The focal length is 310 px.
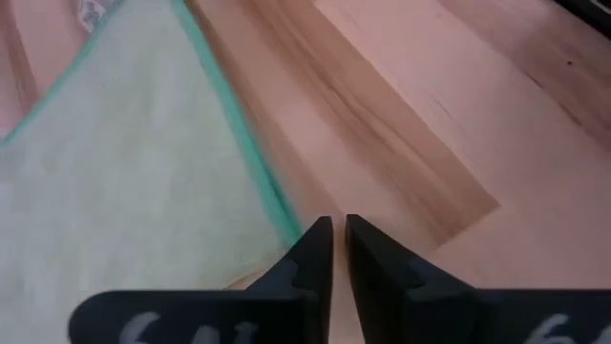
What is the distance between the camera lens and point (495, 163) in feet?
0.33

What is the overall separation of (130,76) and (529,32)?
0.20 metres

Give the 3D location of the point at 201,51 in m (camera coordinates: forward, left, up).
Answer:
(0.162, 0.056, 0.065)

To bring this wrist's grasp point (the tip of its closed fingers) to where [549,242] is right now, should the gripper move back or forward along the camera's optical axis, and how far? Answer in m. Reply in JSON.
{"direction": "back", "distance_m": 0.019}

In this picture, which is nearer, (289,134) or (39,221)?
(289,134)

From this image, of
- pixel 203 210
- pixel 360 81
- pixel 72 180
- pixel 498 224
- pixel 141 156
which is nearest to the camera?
pixel 498 224

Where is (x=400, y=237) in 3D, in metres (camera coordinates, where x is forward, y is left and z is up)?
(0.108, -0.032, -0.022)

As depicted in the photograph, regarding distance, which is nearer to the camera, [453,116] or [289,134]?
[453,116]

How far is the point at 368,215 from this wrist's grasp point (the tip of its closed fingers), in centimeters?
1.3

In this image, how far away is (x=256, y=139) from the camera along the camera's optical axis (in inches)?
5.49

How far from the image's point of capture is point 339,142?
123mm

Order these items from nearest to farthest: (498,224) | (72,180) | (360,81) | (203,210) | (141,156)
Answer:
1. (498,224)
2. (360,81)
3. (203,210)
4. (141,156)
5. (72,180)

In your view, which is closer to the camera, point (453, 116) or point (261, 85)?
point (453, 116)

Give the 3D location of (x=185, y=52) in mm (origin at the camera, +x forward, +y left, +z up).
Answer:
(168, 67, 67)

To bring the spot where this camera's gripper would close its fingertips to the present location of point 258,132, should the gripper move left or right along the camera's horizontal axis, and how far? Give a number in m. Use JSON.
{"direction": "left", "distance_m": 0.033}

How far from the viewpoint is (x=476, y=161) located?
0.334ft

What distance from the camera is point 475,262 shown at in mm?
98

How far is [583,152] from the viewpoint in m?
0.09

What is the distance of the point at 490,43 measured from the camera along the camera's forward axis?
0.10 meters

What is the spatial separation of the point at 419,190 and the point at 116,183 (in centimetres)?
16.2

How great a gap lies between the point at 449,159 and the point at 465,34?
0.149 feet

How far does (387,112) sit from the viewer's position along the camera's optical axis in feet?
0.38

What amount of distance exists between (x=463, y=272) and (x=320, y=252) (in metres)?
0.05

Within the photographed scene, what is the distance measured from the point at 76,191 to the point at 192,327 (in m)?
0.20

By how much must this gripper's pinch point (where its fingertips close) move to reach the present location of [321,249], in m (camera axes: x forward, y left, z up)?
(-0.033, 0.007, 0.001)

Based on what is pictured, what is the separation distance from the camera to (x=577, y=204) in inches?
3.52

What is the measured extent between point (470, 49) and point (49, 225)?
251 millimetres
